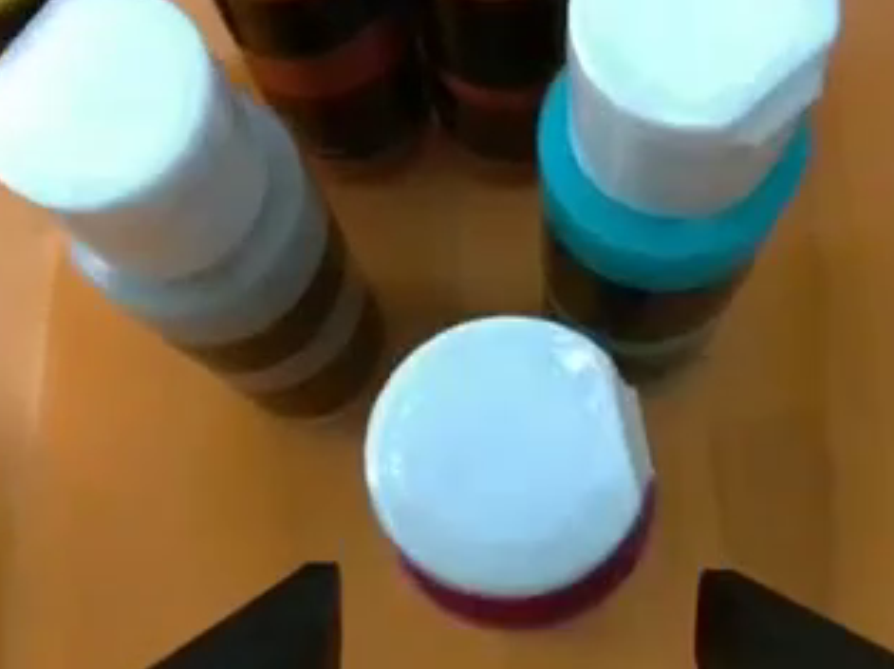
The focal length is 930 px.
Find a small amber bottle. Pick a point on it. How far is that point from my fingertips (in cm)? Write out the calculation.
Where the fingertips would meet: pixel (527, 628), depth ≈ 11.0 cm
Small amber bottle: pixel (311, 1), depth ≈ 14.1 cm
Ahead = object depth - fingertip depth = 14.1 - 11.0 = 3.1 cm
Right of the fingertips ≈ -3.0 cm
Down from the fingertips ≈ -9.0 cm
Total distance = √(ahead² + right² + down²) = √(3.1² + (-3.0)² + (-9.0)²) = 10.0 cm
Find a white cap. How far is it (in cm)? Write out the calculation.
Location: (704, 21)
Edge pixels: (570, 81), (821, 81)
Apparent span = 821 - 570 = 251 px
Actual span ≈ 2.5 cm
Depth = focal length × actual span / apparent span = 930 × 2.5 / 251 = 9.3 cm
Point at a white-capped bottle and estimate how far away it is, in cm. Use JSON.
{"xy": [129, 143], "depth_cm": 9.7}
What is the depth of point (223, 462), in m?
0.195
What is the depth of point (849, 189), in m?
0.189
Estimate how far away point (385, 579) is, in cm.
18.7
